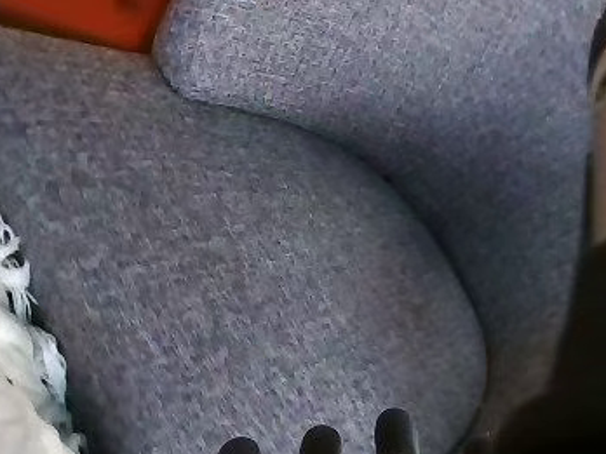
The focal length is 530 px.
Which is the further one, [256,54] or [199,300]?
[256,54]

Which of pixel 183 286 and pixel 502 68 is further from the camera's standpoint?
pixel 502 68

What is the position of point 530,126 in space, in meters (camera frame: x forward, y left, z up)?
(0.763, -0.326, 0.143)

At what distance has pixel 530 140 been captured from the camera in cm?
76.5

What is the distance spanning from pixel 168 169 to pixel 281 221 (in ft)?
0.409

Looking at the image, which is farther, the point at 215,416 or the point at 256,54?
the point at 256,54

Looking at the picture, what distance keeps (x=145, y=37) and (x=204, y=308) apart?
3.203ft

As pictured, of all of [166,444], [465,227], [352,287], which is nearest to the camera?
[166,444]

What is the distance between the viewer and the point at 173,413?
0.379 metres

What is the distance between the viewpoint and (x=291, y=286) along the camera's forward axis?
0.522 metres

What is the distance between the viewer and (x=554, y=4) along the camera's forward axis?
2.407 feet

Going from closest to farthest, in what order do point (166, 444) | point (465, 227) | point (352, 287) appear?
point (166, 444) < point (352, 287) < point (465, 227)

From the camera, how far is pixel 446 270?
0.798 m

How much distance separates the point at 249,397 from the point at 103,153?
24.2 centimetres

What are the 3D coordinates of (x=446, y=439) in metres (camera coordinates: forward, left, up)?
(0.539, -0.156, -0.230)

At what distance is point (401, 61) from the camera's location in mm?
721

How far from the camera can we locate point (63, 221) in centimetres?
43.0

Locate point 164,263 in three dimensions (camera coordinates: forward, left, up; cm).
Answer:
(44.9, 11.1, -3.2)

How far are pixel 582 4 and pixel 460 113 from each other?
0.684ft

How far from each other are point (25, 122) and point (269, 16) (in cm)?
27.3

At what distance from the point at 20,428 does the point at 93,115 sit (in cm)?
27.7

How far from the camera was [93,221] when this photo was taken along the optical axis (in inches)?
17.31

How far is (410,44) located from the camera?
27.85 inches
